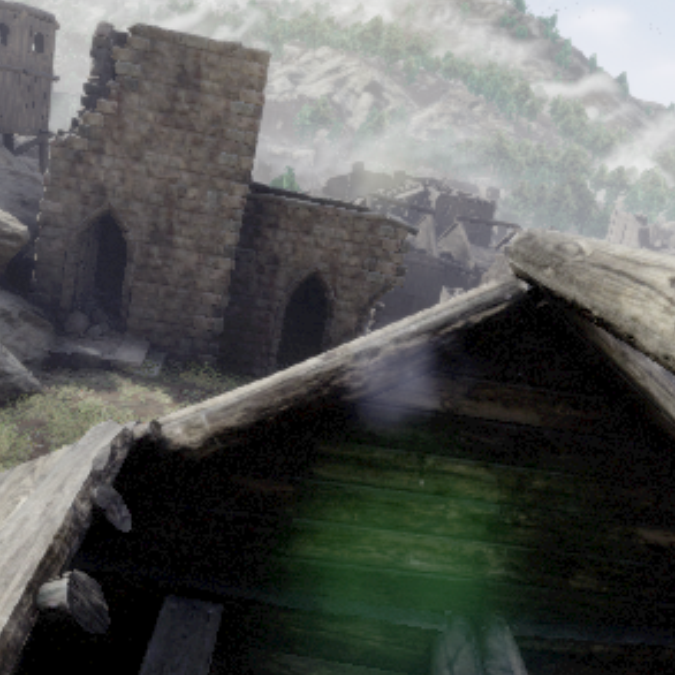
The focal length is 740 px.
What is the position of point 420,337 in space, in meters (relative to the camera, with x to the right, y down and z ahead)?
(0.58, -0.02, 5.03)

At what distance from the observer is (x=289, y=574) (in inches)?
217

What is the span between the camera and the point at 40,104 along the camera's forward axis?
37.2 m

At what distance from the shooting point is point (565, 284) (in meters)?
3.96

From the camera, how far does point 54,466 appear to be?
4908mm

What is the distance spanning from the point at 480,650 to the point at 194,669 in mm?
1988

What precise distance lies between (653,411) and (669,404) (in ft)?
0.41

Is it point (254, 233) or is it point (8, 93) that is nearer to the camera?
point (254, 233)

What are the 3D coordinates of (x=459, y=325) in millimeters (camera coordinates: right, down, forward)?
(849, -97, 5001)

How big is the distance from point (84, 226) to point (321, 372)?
2030 cm

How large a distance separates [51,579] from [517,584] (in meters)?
3.47

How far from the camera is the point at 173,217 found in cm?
2367

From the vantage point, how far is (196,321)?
81.0 feet

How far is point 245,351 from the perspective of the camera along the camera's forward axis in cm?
2637

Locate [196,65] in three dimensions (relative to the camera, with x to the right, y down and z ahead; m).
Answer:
(-4.28, -8.47, 22.39)

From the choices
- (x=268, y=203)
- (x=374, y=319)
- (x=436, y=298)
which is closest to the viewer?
(x=268, y=203)

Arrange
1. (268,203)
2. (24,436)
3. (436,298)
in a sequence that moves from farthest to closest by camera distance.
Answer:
(436,298) > (268,203) > (24,436)

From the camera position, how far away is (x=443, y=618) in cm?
559

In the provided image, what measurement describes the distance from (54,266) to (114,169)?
11.8ft

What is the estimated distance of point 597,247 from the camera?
3834mm

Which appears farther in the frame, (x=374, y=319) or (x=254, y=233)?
(x=374, y=319)

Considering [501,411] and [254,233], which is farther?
[254,233]

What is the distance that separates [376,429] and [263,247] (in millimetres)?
20624
